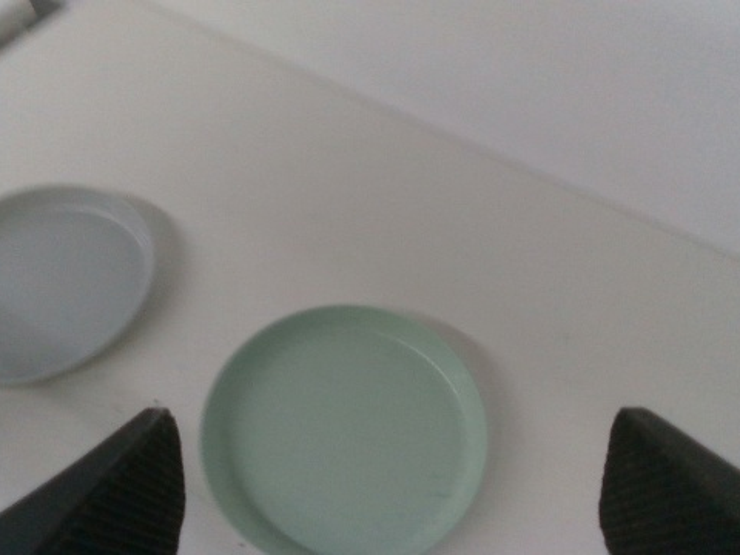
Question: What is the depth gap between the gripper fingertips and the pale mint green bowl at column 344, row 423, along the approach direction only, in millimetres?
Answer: about 312 millimetres

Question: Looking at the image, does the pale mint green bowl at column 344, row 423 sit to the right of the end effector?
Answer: no

